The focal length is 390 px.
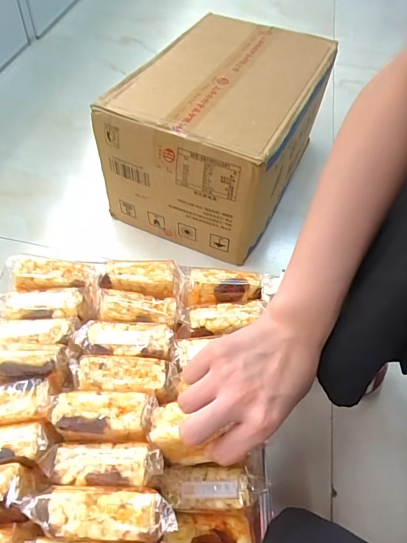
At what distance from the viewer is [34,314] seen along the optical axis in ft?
1.275

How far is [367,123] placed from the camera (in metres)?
0.295

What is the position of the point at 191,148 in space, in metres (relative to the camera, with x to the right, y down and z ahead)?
(-0.015, -0.156, 0.498)

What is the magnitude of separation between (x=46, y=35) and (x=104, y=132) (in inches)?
31.15

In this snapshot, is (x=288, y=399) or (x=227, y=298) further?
(x=227, y=298)

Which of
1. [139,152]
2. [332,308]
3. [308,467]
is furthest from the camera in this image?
[139,152]

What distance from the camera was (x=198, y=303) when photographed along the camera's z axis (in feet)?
1.342

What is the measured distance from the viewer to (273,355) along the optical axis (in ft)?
0.942

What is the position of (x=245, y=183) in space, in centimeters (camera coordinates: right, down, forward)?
(5.4, -11.1, 49.7)

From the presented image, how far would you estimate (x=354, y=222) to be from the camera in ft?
0.973

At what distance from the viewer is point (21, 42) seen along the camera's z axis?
1117mm

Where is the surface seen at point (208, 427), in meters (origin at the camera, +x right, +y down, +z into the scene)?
(0.003, 0.104, 0.261)

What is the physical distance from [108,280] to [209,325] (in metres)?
0.114

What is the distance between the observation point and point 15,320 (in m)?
0.386

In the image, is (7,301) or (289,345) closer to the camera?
(289,345)

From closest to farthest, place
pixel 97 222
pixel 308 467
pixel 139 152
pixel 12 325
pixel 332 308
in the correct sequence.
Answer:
pixel 332 308 < pixel 12 325 < pixel 308 467 < pixel 139 152 < pixel 97 222

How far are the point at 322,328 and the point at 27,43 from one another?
3.935ft

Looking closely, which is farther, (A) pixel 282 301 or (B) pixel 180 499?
(B) pixel 180 499

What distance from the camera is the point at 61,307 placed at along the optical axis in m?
0.388

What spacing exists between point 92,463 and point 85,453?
1.0 cm

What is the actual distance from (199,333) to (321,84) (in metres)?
0.474

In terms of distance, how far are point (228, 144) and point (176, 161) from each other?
73 millimetres

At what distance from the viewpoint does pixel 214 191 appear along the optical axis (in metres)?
0.523
